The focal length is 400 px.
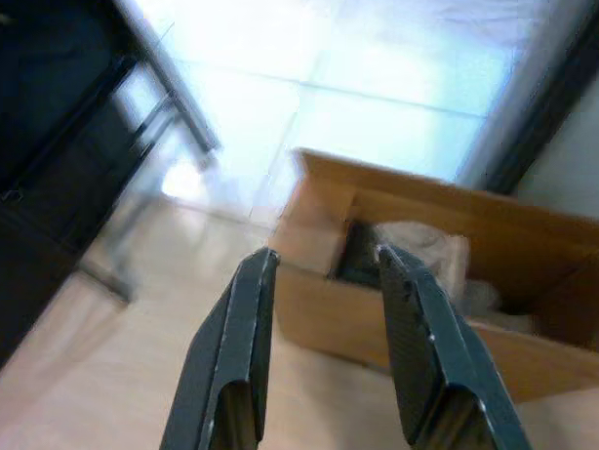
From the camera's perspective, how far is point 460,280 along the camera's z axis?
576 millimetres

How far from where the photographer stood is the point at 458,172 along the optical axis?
0.944 metres

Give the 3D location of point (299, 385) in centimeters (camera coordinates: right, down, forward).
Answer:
(0.0, 30.0, 74.8)

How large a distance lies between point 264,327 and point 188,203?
0.893 metres

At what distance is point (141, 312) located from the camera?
807mm

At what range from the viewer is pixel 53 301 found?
0.828 metres

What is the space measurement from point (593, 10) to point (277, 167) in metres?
0.694

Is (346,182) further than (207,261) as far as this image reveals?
No

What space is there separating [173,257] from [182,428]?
844 mm

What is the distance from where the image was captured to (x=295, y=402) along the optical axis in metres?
0.733

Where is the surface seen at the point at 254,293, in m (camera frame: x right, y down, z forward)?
(-0.009, 0.014, 0.082)

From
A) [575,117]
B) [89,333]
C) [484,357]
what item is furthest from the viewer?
[89,333]

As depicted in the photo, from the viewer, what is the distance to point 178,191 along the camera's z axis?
0.950 meters

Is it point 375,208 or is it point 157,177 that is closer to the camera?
point 375,208

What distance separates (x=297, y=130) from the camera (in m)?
1.032

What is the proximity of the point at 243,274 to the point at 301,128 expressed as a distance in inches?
38.73

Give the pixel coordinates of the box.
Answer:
(494, 347)

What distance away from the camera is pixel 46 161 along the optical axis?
0.629 metres
